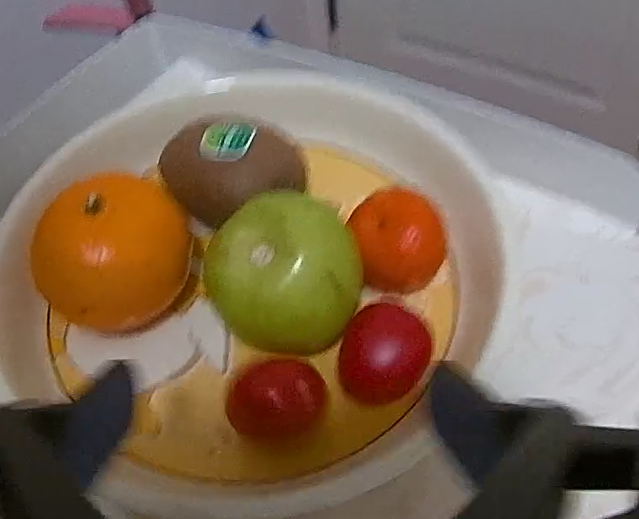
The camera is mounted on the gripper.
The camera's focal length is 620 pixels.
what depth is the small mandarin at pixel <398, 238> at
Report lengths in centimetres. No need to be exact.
The camera is 22 cm from the small mandarin at pixel <398, 238>.

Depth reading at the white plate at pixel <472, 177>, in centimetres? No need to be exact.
Close to 23 cm.

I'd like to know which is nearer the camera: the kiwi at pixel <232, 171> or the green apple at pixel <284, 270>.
The green apple is closest.

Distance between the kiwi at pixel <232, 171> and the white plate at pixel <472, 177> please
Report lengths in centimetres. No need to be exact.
That's roughly 9 cm.

